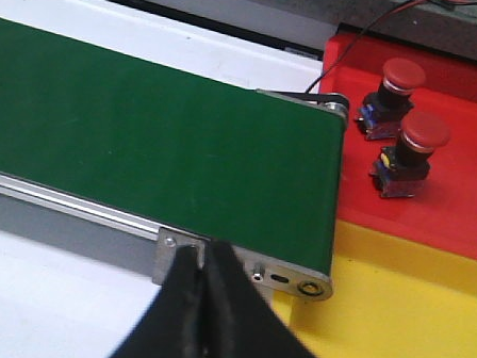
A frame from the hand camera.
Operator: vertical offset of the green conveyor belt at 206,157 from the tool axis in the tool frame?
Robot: 7.0 cm down
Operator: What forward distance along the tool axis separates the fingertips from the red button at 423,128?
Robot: 29.7 cm
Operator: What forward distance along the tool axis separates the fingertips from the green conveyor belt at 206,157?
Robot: 24.9 cm
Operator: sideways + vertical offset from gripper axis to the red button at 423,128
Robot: 17.2 cm right and 6.5 cm down
